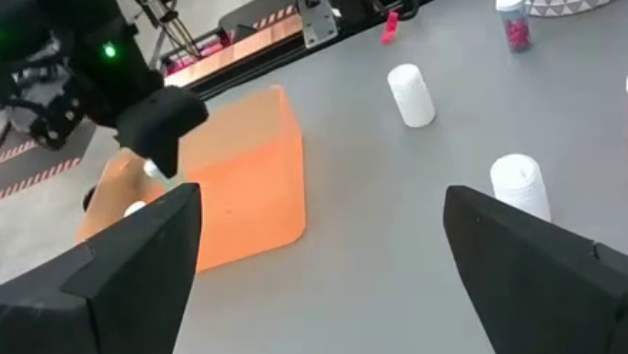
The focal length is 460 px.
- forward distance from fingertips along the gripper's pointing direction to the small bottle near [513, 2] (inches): 15
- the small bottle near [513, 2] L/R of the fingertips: right
